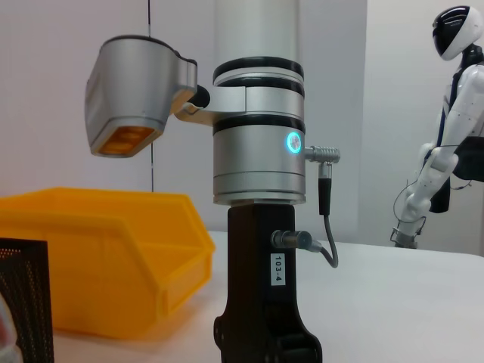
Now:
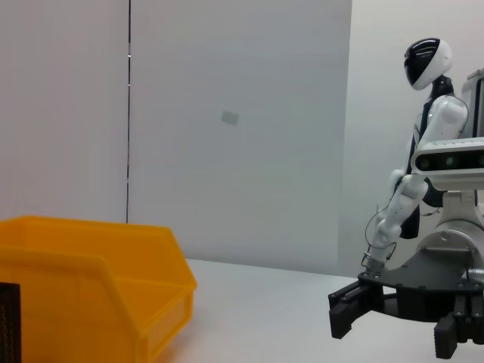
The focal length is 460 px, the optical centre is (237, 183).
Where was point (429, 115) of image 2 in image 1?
[459, 85]
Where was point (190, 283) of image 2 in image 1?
[209, 246]
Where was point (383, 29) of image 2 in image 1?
out of view
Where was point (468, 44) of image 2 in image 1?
out of view
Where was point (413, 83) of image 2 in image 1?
[442, 53]
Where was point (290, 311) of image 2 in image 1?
[308, 275]
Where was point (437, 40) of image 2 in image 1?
[467, 7]
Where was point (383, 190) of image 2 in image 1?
[412, 165]
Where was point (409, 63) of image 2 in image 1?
[437, 32]
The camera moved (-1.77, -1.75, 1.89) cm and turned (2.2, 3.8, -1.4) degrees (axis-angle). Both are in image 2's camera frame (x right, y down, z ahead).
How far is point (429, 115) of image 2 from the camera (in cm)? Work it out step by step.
Same point in image 1: (459, 85)
Lens distortion: small
Corrected for the turn = (459, 85) rotated by (-2.2, -3.8, 1.4) degrees = (423, 111)
Parallax in x = 423 - 429 = -6 px, too small to triangulate
Estimated depth ≈ 186.9 cm
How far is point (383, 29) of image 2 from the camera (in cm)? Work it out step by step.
Same point in image 1: out of view, so can't triangulate
Estimated depth ≈ 224.3 cm
